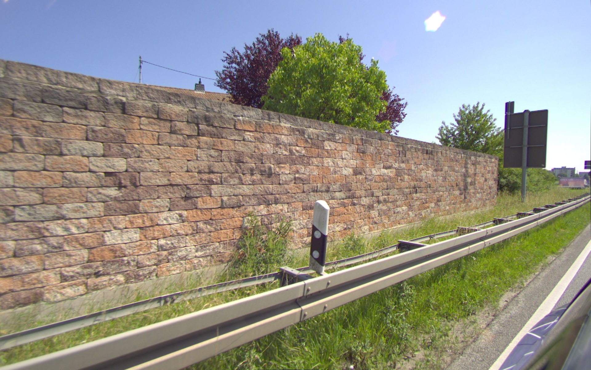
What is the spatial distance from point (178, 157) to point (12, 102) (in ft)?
5.11

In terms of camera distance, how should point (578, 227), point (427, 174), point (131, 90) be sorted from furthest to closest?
point (578, 227), point (427, 174), point (131, 90)

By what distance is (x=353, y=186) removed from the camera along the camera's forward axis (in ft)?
20.5

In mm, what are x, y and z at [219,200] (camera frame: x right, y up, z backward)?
(-977, -254, -4173)

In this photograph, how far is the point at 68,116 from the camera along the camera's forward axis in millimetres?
2986

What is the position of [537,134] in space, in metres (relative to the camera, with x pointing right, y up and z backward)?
(12.91, 2.35, -16.06)

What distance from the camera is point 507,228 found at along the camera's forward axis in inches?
229

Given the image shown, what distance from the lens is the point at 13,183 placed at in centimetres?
273

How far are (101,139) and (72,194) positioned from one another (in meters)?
0.60

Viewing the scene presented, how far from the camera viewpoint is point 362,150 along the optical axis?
21.1 feet

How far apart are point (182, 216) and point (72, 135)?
4.68 ft

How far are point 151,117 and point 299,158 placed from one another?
2424 mm

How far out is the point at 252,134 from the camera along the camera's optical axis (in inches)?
177

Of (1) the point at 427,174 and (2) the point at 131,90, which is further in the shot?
(1) the point at 427,174

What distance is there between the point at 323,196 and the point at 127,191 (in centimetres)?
331

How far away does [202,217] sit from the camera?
4.00 m

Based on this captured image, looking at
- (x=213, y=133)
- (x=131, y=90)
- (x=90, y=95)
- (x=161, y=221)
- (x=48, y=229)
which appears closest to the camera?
(x=48, y=229)

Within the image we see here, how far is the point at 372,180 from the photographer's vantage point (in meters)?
6.72

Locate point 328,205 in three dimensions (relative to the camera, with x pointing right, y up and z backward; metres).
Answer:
(0.71, -0.43, -5.75)

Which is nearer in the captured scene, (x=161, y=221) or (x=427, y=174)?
(x=161, y=221)

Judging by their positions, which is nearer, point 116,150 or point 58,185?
point 58,185

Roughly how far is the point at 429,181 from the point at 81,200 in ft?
27.0

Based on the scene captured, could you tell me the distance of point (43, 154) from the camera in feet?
9.38
